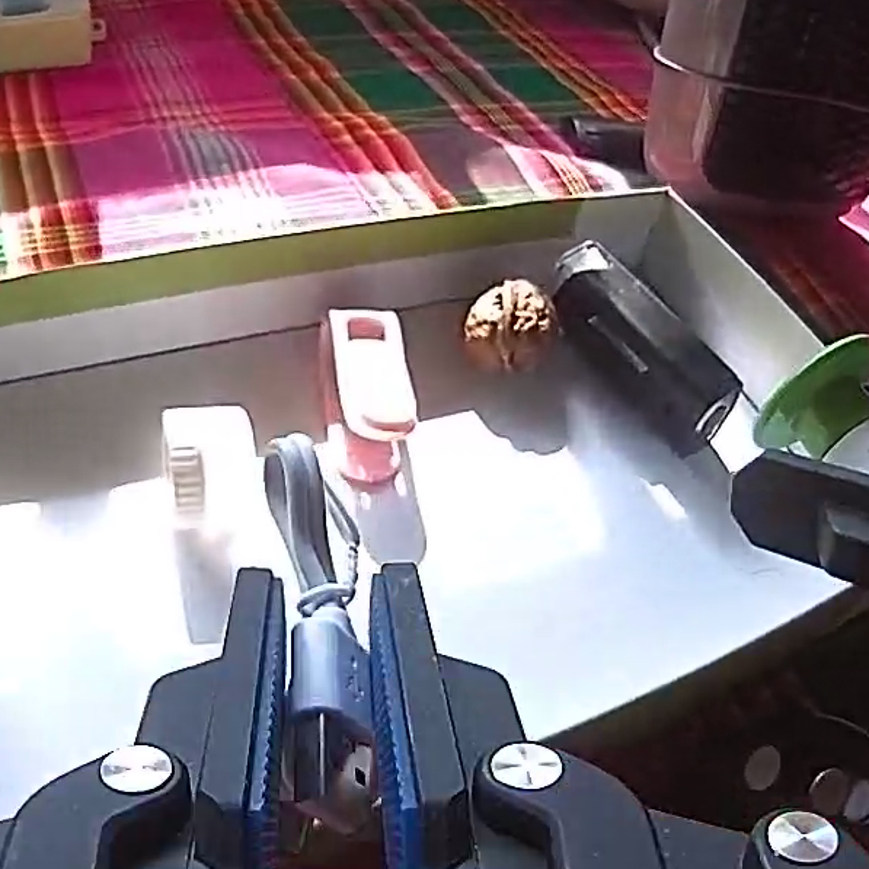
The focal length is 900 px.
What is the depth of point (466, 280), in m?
0.272
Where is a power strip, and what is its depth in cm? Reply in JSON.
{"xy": [28, 15], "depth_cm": 35.3}
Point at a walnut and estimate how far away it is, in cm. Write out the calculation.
Position in the image: (513, 323)
Endpoints: (463, 325), (558, 325)
Size in the image = 558 - 463 = 95 px
True size ~ 2.7 cm
Distance from the camera = focal length * true size / size in the image = 900 * 2.7 / 95 = 25.6 cm
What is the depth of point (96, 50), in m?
0.386
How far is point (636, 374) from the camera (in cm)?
24.2
